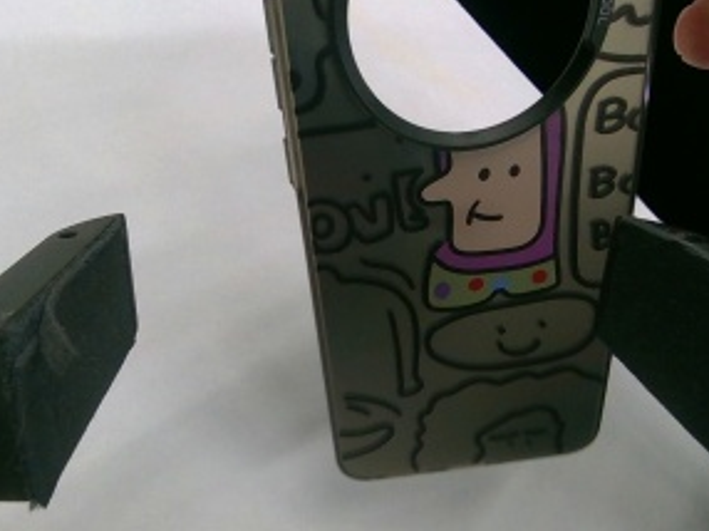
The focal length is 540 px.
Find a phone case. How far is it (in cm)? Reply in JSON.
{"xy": [464, 356], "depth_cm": 14.2}
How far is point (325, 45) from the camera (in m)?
0.110
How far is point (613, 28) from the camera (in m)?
0.110
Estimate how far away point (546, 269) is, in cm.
13.2
